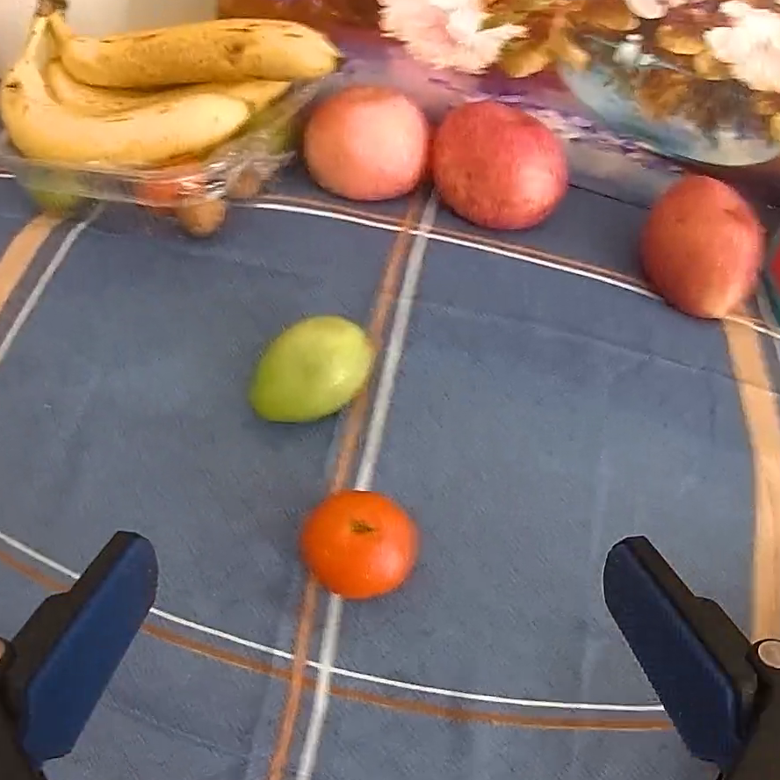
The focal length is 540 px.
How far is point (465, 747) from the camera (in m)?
0.165
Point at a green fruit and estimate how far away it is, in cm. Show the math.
Pixel: (312, 366)
Endpoints: (254, 369), (371, 369)
Size in the image = 371 − 254 = 117 px
Actual size ≈ 4.9 cm
Distance = focal length × actual size / size in the image = 540 × 4.9 / 117 = 22.6 cm
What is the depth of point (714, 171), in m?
0.299
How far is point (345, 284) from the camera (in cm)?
27.1
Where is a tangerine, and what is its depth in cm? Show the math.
Pixel: (358, 543)
Endpoints: (299, 545), (418, 545)
Size in the image = 418 − 299 = 119 px
Actual size ≈ 4.2 cm
Distance = focal length × actual size / size in the image = 540 × 4.2 / 119 = 19.1 cm
